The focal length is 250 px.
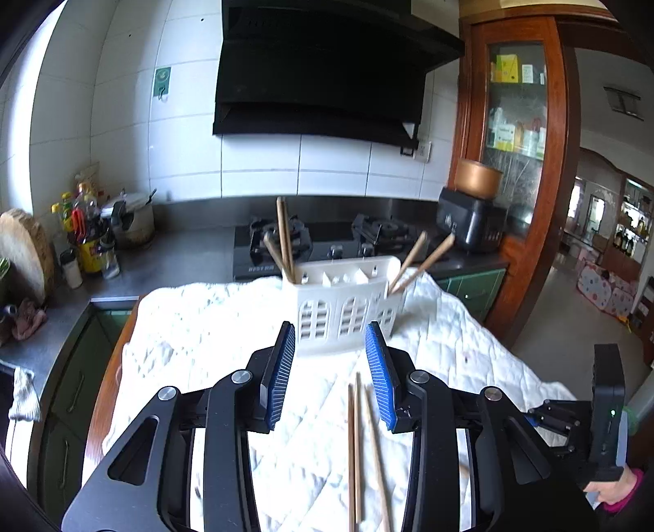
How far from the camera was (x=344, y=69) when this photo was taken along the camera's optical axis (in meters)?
0.779

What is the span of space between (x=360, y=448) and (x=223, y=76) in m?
1.084

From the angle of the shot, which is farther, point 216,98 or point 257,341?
point 216,98

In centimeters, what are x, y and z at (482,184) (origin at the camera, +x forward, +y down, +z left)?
(85.2, -32.5, -61.8)

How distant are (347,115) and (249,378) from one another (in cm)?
105.9

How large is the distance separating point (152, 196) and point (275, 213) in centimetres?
53.5

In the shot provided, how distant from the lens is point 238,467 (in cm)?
4.1

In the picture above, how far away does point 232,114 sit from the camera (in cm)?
77.4

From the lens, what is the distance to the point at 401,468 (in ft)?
0.740

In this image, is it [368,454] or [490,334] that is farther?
[490,334]

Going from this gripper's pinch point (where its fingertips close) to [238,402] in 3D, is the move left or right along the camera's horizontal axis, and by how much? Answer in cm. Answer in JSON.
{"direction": "left", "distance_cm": 2.8}

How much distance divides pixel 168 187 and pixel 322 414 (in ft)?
3.322

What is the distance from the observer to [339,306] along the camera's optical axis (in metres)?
0.358

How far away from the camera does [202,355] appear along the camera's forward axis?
36.2 cm

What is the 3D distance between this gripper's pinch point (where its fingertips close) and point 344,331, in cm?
26.7

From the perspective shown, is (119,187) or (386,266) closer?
(386,266)

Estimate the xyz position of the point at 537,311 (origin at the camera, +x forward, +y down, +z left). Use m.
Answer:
(1.620, 0.403, -1.806)

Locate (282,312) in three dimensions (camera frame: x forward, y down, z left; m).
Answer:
(0.493, 0.096, 0.096)

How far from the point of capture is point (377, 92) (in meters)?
0.862

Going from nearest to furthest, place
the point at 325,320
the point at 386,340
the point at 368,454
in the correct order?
the point at 368,454 < the point at 325,320 < the point at 386,340

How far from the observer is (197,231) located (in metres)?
0.910

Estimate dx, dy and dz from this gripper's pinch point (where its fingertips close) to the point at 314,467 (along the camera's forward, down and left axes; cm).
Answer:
(9.7, 20.4, 1.8)

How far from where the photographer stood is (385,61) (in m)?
0.794

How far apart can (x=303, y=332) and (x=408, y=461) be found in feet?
0.790

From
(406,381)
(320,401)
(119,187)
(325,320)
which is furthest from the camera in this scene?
(119,187)

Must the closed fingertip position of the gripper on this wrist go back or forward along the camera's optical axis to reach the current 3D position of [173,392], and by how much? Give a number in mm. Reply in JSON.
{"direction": "back", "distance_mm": 68}

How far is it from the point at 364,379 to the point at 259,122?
2.973 ft
